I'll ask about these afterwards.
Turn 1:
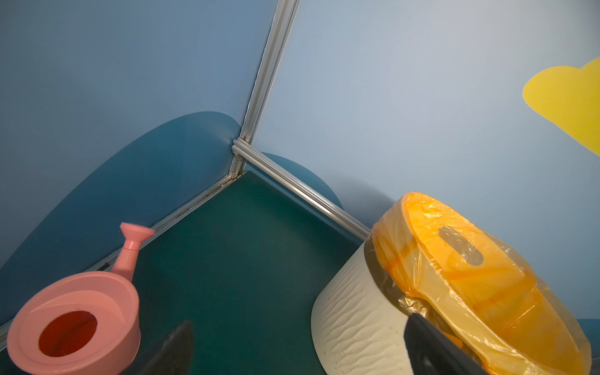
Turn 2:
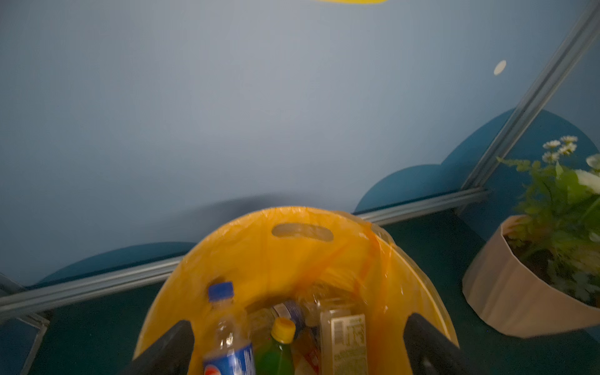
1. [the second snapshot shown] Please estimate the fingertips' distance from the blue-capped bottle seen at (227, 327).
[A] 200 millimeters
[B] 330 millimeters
A
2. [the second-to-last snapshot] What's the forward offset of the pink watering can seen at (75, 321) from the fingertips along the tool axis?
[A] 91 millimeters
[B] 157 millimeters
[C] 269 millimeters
A
